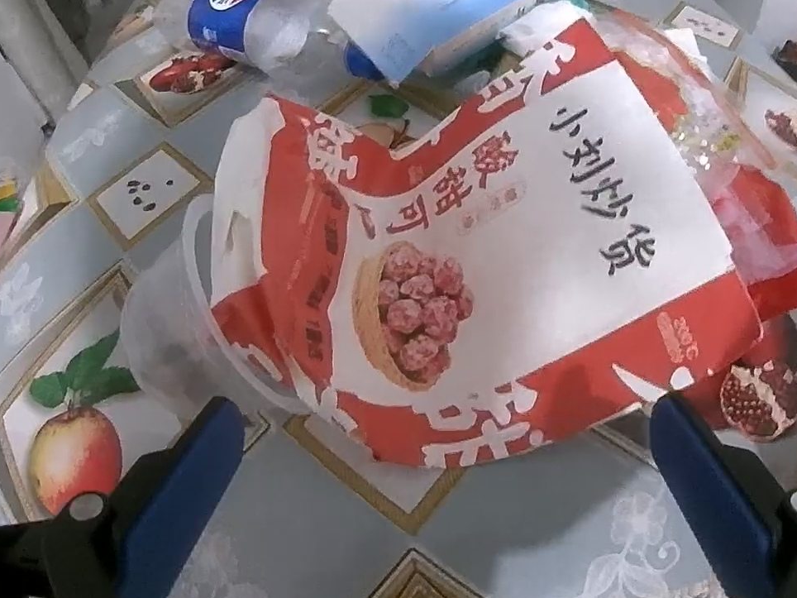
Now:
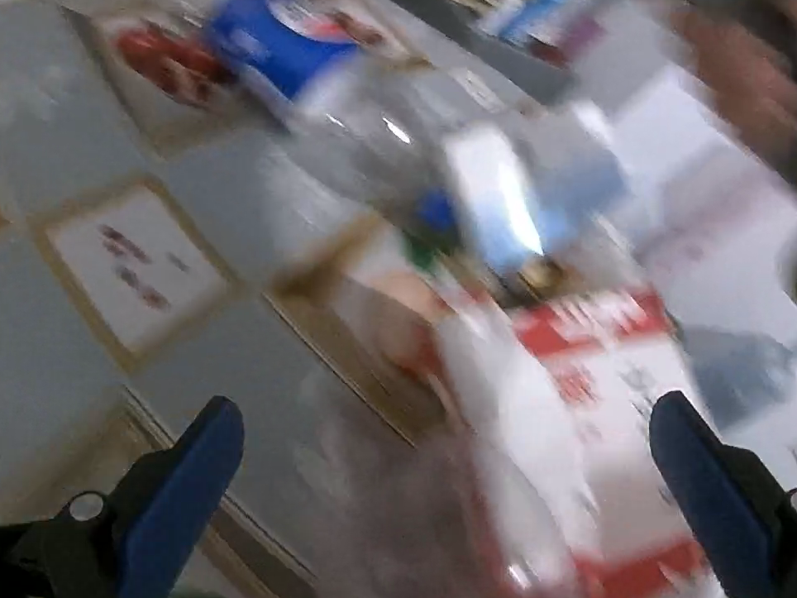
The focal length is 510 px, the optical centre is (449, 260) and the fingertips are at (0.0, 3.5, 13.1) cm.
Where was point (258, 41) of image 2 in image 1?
[209, 29]
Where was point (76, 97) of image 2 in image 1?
[120, 124]
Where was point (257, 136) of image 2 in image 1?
[246, 86]
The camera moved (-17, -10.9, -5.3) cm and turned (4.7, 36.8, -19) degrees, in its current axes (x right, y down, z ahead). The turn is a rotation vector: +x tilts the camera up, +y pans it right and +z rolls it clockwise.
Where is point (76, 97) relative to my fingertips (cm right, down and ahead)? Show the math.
Match in image 1: (120, 124)
Lens distortion: too large to triangulate
Estimated depth ≈ 18.1 cm
Right of the camera ≈ -17.4 cm
Down from the camera ≈ -7.6 cm
Offset = (right, down, depth) − fingertips = (-17.4, -7.6, 18.1) − (0.0, 3.5, 13.1) = (-17.4, -11.1, 5.0) cm
Would the fingertips close on that exact spot? no
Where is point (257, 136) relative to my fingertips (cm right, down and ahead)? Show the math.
Match in image 1: (246, 86)
Lens distortion: noticeable, but triangulation still works here
With the camera's turn undone = (246, 86) rotated by (-4.7, -36.8, 19) degrees = (-200, -128)
Shift in x = -200 − 257 = -457 px
Pixels from centre = -200 − 449 = -649 px
Depth = (focal length × move right − pixels from centre × move ahead) / shift = (510 × (-17) − (-649) × (-5.3)) / (-457) = (-8670 − 3439.7) / (-457) = -12109.7 / (-457) = 26.5 cm
Right of the camera ≈ -10.8 cm
Down from the camera ≈ -6.9 cm
Offset = (right, down, depth) − fingertips = (-10.8, -6.9, 26.5) − (0.0, 3.5, 13.1) = (-10.8, -10.4, 13.4) cm
Would the fingertips close on that exact spot? no
